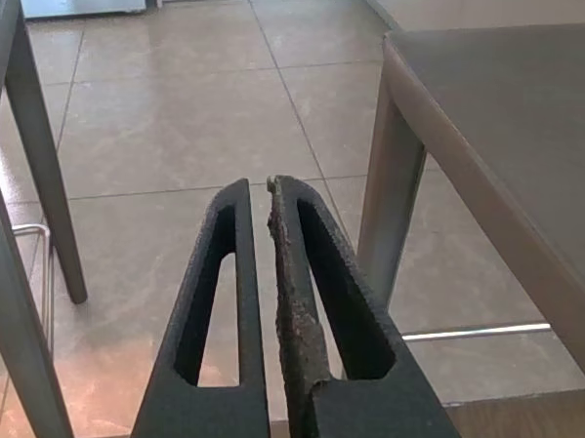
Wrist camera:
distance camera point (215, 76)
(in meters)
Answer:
approx. 1.738 meters
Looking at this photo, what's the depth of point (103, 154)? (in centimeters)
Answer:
approx. 141.1 centimeters
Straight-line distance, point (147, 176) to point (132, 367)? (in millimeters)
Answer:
approx. 527 millimeters
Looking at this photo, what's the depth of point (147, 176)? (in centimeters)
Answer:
approx. 134.3 centimeters
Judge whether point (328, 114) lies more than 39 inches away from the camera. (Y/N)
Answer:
Y
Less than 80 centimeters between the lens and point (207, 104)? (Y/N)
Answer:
N
